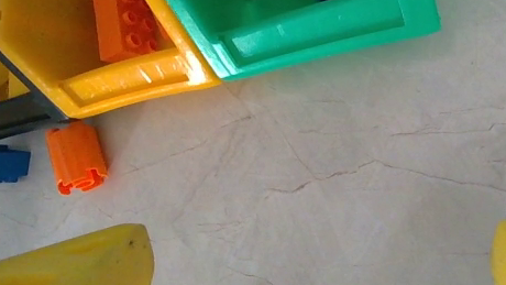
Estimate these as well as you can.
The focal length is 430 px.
If a crop mistakenly cut the part of the yellow-orange bin at pixel (45, 35) out of the photo, which half was kept, left or right?
Right.
In the picture, is moving to the orange lego at pixel (77, 157) from the centre a move towards or away from the left edge?
Towards.
If a printed copy of the photo were rotated by 180 degrees twice, where would the yellow-orange bin at pixel (45, 35) be, right or left?
Left.
